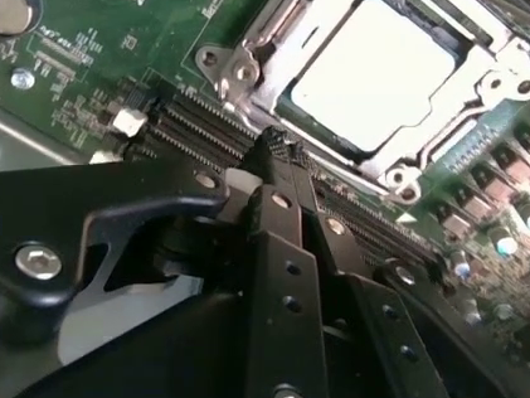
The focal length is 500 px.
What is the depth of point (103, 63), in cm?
17.7
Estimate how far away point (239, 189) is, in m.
0.126
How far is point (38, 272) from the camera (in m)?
0.069
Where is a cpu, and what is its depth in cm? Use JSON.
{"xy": [377, 68], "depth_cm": 16.3}
